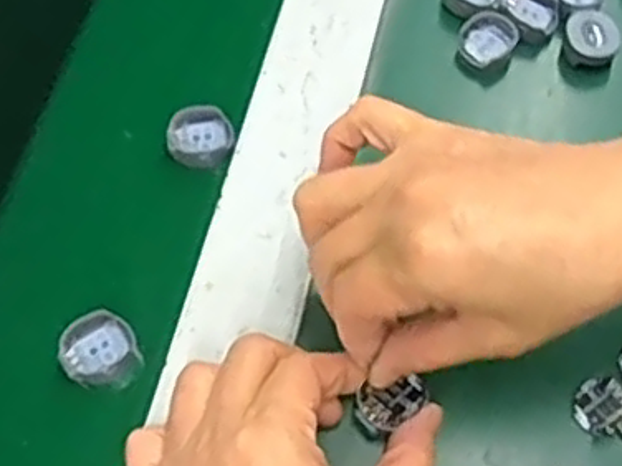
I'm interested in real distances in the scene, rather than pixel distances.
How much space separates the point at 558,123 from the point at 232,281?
0.18 meters

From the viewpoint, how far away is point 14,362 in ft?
1.36

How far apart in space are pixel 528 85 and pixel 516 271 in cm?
18.8

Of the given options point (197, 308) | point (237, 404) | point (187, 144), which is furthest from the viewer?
point (187, 144)

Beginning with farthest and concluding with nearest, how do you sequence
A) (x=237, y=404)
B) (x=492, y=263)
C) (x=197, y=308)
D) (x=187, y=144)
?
(x=187, y=144)
(x=197, y=308)
(x=237, y=404)
(x=492, y=263)

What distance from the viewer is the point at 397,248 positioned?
0.30 meters

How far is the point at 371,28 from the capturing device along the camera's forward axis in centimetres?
46.2

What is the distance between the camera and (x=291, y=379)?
0.34 m

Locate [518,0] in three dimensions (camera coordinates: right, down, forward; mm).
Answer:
(102, -114, 452)

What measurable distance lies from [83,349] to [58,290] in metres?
0.04

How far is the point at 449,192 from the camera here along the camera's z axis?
30.4 centimetres

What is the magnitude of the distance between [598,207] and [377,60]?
19.0cm

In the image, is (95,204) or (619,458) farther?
(95,204)

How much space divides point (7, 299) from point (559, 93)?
27.2 centimetres

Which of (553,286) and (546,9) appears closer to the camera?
(553,286)

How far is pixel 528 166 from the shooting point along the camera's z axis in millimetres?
312

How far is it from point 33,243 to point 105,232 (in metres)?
0.03

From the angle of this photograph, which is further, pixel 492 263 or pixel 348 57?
pixel 348 57

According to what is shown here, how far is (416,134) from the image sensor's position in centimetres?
33.9

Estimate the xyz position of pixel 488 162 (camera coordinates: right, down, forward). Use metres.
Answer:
(0.061, -0.024, 0.317)

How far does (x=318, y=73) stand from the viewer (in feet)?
1.48

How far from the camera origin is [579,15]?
44.7 centimetres

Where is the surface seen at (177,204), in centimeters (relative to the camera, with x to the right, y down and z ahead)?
(-6.1, -1.4, 44.9)
